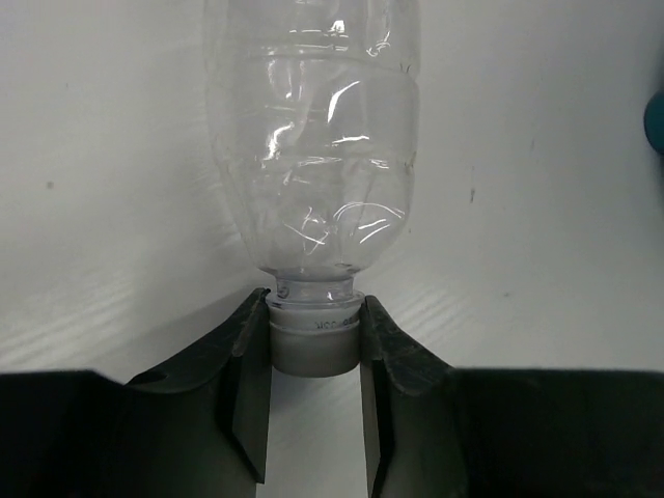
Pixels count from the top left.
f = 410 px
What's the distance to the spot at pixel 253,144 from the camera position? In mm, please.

116 mm

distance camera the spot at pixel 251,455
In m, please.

0.105 m

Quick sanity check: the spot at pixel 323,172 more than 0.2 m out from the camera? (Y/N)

N

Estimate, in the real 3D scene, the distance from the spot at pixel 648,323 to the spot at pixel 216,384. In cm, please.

24.5 cm

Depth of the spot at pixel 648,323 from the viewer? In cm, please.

22.3 cm

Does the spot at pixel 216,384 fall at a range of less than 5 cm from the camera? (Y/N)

N

